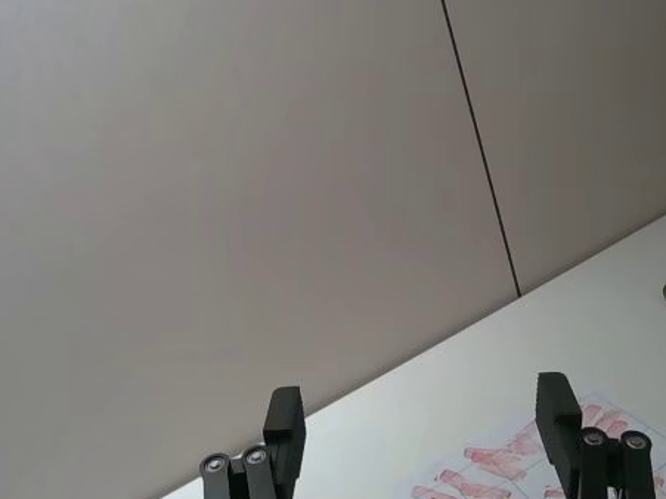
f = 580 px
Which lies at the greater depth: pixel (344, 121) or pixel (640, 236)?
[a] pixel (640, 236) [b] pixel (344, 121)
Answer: [a] pixel (640, 236)
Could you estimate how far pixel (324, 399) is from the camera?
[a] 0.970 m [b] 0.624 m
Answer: [b] 0.624 m
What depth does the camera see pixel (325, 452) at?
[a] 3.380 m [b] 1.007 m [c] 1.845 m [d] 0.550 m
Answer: [d] 0.550 m
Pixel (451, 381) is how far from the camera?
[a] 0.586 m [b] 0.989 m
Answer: [a] 0.586 m
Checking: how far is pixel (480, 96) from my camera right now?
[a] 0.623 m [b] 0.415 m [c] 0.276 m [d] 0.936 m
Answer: [a] 0.623 m
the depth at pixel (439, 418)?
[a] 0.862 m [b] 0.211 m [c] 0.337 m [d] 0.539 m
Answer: [d] 0.539 m
